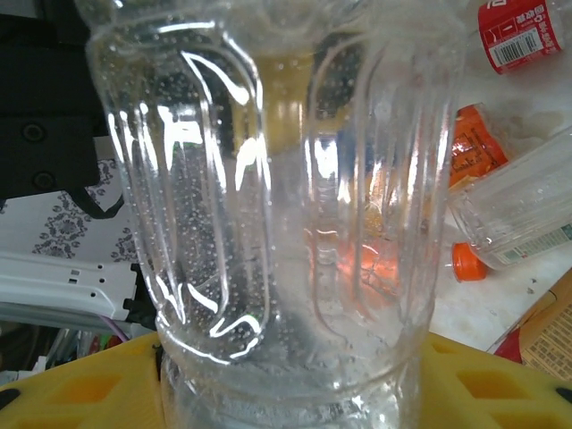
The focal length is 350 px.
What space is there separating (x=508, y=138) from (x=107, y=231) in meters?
0.704

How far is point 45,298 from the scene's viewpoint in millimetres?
391

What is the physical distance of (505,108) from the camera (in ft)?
1.029

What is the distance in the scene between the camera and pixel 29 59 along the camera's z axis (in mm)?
106

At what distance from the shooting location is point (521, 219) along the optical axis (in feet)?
0.748

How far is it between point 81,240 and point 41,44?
67.7 cm

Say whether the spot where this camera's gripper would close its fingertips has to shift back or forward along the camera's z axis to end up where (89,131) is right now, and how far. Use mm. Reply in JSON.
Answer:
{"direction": "forward", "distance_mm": 27}

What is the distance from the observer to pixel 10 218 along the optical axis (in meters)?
0.617

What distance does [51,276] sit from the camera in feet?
1.285

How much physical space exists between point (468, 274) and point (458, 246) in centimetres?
2.3

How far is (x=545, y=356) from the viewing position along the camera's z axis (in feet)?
0.603

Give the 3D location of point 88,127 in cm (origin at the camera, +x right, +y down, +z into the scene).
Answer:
(-6.8, -3.1, 12.0)

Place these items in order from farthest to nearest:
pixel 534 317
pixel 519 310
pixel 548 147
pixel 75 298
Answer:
pixel 75 298, pixel 519 310, pixel 548 147, pixel 534 317

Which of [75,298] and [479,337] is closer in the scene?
[479,337]

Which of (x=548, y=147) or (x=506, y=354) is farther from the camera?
(x=548, y=147)

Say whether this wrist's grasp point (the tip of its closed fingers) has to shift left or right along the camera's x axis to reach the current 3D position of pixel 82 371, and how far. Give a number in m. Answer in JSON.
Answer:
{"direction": "left", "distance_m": 0.042}

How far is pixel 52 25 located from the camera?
0.359ft

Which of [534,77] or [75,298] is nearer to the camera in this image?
[534,77]

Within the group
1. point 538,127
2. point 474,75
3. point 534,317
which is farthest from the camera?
point 474,75

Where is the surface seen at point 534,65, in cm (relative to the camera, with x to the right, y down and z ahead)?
(21.9, -13.5, 30.7)

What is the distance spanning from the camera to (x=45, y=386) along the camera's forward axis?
65 millimetres

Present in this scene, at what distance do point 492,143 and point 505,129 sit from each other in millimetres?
68

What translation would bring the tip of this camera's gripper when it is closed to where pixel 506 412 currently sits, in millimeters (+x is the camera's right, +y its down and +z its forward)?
(36, -3, -36)

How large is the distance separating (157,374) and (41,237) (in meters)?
0.720

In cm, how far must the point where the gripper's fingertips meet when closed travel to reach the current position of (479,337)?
23.5

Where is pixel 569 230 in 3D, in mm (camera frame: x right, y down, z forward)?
(180, 8, 220)
